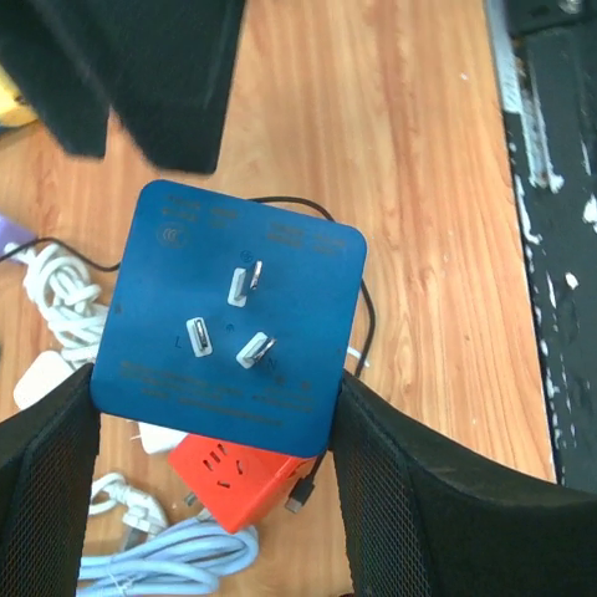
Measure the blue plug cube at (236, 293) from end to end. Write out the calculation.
Real span: about 5.8 cm
Edge pixels: (204, 436), (257, 203)
Span in the image = sqrt((257 - 204)^2 + (436 - 203)^2) = 239 px
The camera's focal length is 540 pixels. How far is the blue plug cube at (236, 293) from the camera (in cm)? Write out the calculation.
Depth = focal length * real span / span in the image = 540 * 5.8 / 239 = 13.1 cm
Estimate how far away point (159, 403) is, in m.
0.127
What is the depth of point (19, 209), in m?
0.490
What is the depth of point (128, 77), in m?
0.084
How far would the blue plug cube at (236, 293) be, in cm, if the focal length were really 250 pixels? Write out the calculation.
Depth = focal length * real span / span in the image = 250 * 5.8 / 239 = 6.1 cm
